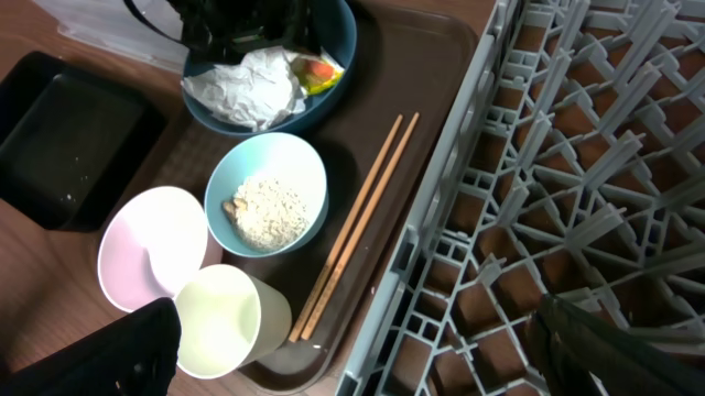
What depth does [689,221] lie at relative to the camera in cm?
26.5

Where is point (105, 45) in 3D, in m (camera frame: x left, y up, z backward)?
(0.367, 0.227, -0.533)

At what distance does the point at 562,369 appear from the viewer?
83 millimetres

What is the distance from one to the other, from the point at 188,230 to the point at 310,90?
7.70 inches

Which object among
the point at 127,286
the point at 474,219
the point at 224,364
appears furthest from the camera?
the point at 127,286

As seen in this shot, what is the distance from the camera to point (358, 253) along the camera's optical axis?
32.8cm

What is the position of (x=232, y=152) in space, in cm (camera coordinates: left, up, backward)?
(11.3, 4.3, -34.7)

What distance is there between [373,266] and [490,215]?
0.360 feet

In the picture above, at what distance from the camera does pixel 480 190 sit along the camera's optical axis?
0.309 m

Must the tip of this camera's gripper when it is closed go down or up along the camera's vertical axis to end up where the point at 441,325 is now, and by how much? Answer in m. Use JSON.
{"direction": "down", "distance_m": 0.067}

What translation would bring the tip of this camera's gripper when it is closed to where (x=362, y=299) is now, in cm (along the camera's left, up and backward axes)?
(-1.2, -5.6, -21.9)

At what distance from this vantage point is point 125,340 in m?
0.073

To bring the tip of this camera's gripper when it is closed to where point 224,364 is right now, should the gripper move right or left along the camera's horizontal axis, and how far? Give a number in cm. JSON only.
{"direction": "left", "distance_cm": 8.5}

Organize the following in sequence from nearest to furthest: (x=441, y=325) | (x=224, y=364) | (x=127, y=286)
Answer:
1. (x=224, y=364)
2. (x=441, y=325)
3. (x=127, y=286)

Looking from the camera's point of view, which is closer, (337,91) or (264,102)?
(337,91)

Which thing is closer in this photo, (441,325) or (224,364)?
(224,364)

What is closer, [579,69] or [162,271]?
[579,69]

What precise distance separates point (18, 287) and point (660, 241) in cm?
64.6

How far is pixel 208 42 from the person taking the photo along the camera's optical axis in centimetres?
32.2

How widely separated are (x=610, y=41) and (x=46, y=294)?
643mm

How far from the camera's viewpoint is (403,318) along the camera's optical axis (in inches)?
11.54

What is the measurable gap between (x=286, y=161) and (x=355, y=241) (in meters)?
0.105

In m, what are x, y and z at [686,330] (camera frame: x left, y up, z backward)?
(-0.229, -0.091, -0.240)

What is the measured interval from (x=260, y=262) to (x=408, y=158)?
176 millimetres

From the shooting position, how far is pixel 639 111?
0.295m

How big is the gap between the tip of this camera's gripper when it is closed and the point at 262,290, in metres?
0.196

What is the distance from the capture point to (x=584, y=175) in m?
0.288
